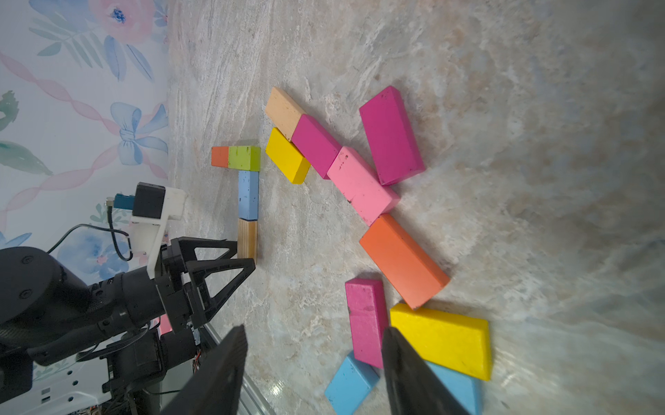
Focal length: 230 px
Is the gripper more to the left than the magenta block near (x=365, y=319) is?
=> yes
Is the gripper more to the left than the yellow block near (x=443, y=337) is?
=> yes
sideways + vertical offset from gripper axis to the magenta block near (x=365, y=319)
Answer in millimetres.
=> You'd move 37 mm to the right and 72 mm down.
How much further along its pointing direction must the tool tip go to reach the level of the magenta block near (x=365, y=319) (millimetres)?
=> The magenta block near (x=365, y=319) is 69 mm ahead.
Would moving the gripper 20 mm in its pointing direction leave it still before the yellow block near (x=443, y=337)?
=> yes
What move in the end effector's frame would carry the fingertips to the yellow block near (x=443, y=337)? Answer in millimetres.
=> In the end effector's own frame, reaching the yellow block near (x=443, y=337) takes a move of 79 mm to the right, 48 mm down and 37 mm forward.
